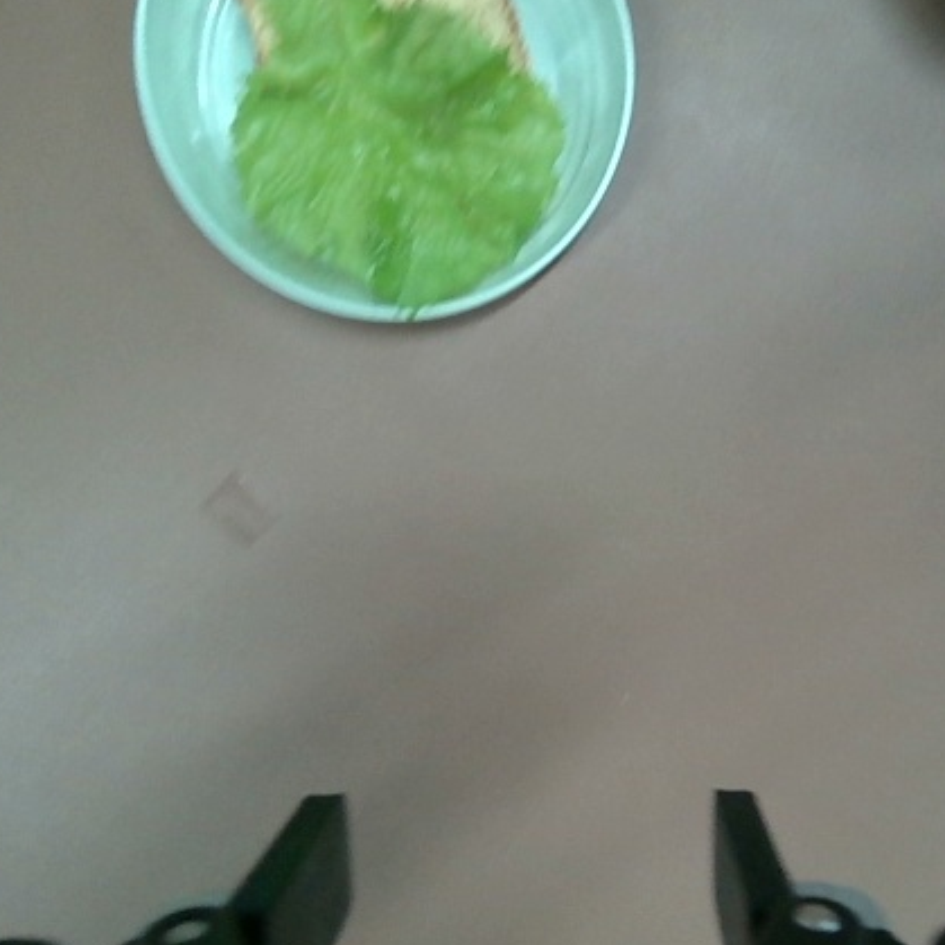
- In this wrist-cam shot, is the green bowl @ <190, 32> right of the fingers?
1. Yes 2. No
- 2. No
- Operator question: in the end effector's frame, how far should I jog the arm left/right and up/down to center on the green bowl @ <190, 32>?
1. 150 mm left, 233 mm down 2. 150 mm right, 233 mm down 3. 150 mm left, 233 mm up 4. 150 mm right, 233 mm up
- 3. 150 mm left, 233 mm up
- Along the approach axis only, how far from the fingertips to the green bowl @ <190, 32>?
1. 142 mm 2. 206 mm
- 2. 206 mm
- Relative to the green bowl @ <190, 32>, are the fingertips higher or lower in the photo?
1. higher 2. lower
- 2. lower
